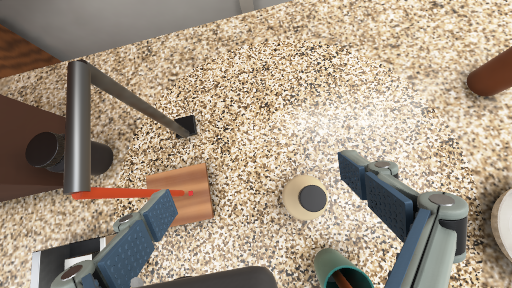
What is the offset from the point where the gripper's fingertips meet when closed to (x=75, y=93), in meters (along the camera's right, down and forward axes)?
(-0.184, -0.085, 0.043)

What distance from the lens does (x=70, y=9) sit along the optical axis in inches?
32.61

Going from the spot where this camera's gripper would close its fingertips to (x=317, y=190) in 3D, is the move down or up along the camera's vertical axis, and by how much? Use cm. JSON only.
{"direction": "down", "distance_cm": 2.3}

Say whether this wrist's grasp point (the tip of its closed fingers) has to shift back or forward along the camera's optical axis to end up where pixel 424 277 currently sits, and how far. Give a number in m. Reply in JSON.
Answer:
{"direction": "back", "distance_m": 0.105}

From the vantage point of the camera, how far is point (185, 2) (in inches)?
35.29

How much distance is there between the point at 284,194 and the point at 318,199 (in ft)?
0.274

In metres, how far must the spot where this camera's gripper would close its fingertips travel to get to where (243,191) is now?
0.295

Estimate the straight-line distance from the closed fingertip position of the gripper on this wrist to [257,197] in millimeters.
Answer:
291

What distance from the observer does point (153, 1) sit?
864 millimetres

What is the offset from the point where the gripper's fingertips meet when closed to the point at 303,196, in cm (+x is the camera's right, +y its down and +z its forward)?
(5.8, 3.0, 7.8)

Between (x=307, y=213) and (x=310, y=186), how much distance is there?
0.070m

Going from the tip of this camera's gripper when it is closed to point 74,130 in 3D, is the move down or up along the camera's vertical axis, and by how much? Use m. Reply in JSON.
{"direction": "up", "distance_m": 0.046}

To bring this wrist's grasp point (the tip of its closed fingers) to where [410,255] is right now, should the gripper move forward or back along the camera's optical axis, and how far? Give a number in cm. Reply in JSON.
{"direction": "back", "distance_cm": 10.2}

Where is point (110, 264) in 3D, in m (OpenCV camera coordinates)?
(-0.072, 0.060, 0.102)

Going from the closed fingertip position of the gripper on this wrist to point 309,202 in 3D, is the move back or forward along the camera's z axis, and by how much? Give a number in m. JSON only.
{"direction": "forward", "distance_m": 0.076}

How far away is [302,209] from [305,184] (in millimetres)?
36

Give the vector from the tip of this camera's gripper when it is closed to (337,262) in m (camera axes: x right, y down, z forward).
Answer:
(0.125, 0.148, 0.144)

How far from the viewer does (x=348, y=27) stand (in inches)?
20.46

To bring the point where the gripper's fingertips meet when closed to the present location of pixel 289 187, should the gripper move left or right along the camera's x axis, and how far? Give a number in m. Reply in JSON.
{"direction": "right", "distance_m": 0.053}

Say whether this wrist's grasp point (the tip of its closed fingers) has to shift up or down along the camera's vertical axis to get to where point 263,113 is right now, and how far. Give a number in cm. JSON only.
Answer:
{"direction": "up", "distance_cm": 10.5}
